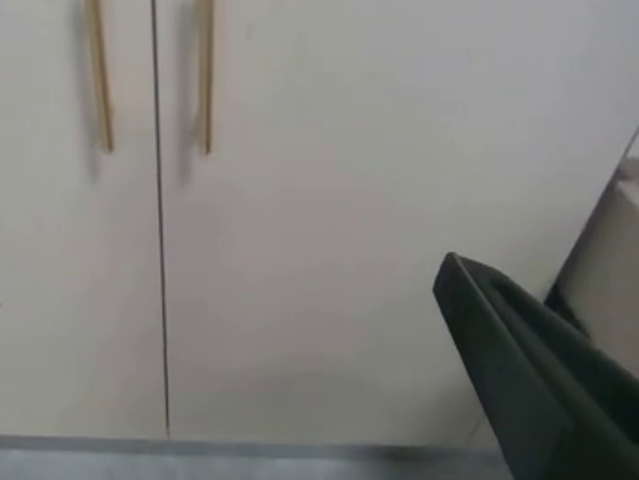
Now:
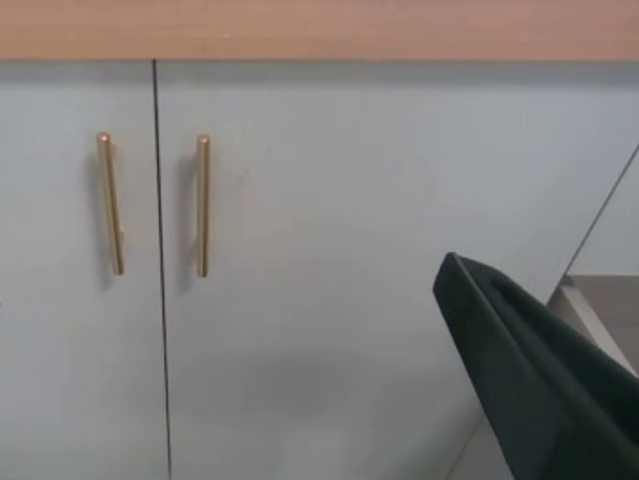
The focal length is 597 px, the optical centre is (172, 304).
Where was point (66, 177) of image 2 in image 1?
[47, 28]
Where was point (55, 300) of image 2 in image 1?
[37, 199]
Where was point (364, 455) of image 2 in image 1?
[382, 404]
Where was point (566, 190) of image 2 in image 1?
[627, 45]
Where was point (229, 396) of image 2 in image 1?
[233, 328]
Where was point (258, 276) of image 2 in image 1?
[268, 166]
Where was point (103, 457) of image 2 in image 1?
[92, 407]
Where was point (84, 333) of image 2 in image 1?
[70, 243]
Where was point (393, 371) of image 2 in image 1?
[418, 294]
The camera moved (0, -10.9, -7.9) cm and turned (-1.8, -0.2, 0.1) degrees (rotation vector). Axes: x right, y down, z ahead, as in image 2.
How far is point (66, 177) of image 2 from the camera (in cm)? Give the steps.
Match in image 1: (47, 28)
Lens distortion: small
Without the rotation = (47, 28) rotated by (1.8, 0.2, -0.1) degrees = (47, 5)
Disparity in y = 5 - 177 = -172 px
Pixels from centre = 5 - 304 = -299 px
Depth = (focal length · move down - pixels from centre · move ahead) / disparity = (597 · (-10.9) - (-299) · (-7.9)) / (-172) = (-6507.3 - 2362.1) / (-172) = -8869.4 / (-172) = 51.6 cm
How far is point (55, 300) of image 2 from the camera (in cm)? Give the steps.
Match in image 1: (37, 199)
Lens distortion: small
Without the rotation = (37, 199) rotated by (1.8, 0.2, -0.1) degrees = (38, 180)
Disparity in y = 180 - 300 = -120 px
Pixels from centre = 180 - 304 = -124 px
Depth = (focal length · move down - pixels from centre · move ahead) / disparity = (597 · (-10.9) - (-124) · (-7.9)) / (-120) = (-6507.3 - 979.6) / (-120) = -7486.9 / (-120) = 62.4 cm
